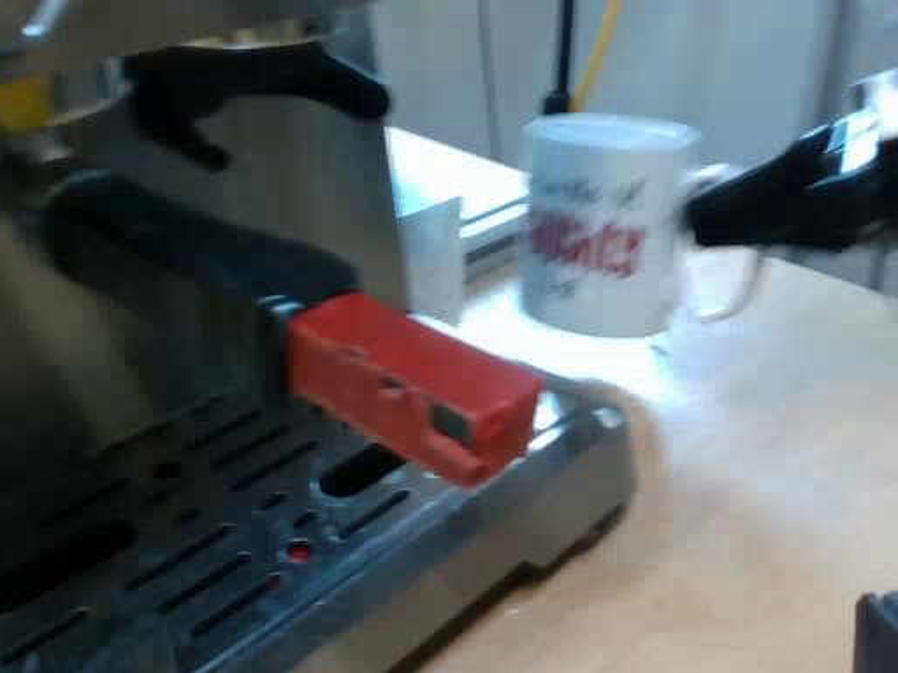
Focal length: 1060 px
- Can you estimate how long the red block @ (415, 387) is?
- 0.049 meters
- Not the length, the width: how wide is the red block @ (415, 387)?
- 0.023 meters
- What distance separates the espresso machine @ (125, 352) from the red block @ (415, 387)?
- 0.252 meters
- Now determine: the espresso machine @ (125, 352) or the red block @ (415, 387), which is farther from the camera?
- the espresso machine
